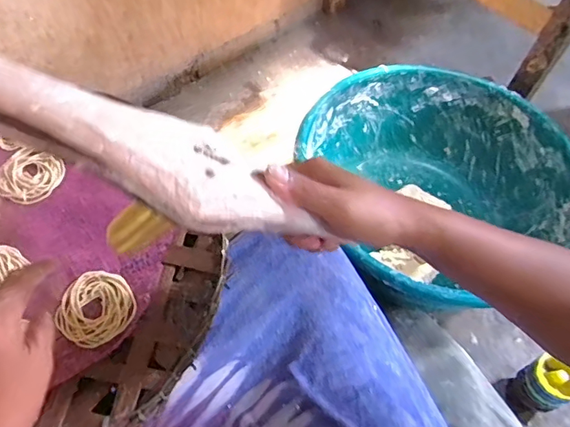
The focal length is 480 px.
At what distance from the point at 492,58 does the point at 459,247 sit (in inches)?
39.58

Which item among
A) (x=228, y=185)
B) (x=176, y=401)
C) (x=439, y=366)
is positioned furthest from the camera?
(x=439, y=366)

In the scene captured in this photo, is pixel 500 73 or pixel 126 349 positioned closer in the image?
pixel 126 349

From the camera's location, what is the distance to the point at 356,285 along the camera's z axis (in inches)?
23.23

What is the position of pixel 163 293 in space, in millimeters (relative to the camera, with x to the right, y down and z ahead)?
(-118, 78, 458)

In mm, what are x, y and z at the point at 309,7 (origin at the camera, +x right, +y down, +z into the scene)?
(55, -479, 1120)

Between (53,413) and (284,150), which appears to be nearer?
(53,413)

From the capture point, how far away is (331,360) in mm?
521

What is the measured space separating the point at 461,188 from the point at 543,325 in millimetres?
554

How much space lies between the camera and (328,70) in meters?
1.079

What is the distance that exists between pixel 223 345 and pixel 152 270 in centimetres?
12.7

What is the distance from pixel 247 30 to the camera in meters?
1.029

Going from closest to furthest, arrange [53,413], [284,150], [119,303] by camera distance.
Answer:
1. [53,413]
2. [119,303]
3. [284,150]

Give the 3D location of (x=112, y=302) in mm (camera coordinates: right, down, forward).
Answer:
(-162, 83, 440)

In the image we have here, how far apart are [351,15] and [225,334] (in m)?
0.904

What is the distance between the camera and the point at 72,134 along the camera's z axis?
246 mm

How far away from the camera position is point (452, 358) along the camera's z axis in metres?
0.671

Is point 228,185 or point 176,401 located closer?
point 228,185

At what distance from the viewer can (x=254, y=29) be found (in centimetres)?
104.2

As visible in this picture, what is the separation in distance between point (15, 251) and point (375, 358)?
393 mm

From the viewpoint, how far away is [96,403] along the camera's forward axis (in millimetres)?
407

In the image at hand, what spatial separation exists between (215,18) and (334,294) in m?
0.637

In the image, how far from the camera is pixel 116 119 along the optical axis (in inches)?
10.27
